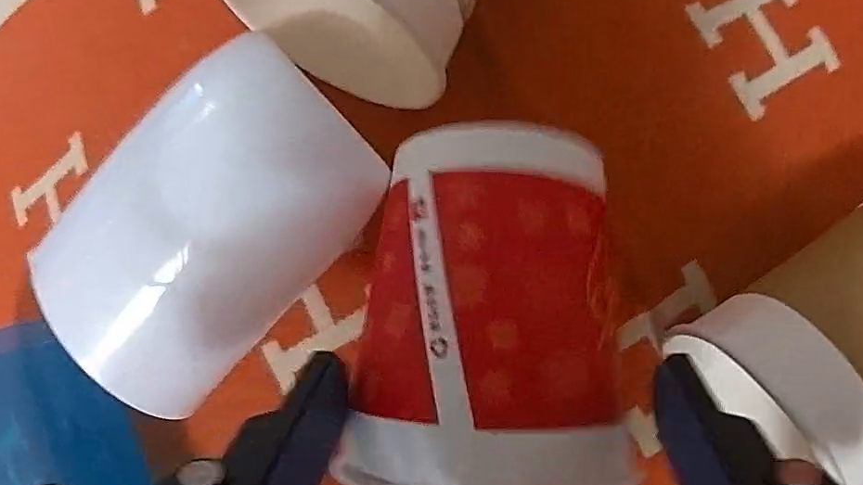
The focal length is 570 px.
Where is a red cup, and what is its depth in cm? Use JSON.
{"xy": [489, 370], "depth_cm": 10.6}
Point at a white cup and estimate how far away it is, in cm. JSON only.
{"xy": [241, 182], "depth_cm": 12.2}
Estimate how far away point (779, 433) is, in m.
0.104
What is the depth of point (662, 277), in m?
0.171
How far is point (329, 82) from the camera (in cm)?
17.5
